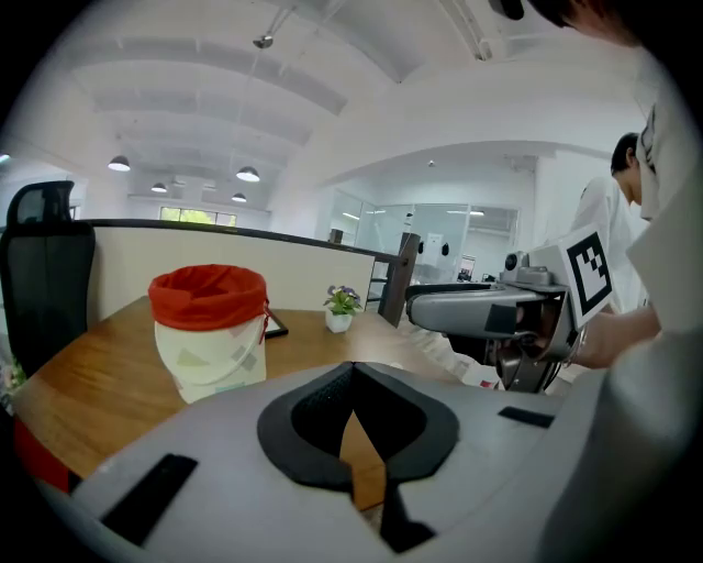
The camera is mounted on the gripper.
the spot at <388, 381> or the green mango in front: Not in this picture
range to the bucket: 16 centimetres
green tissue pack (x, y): Not found
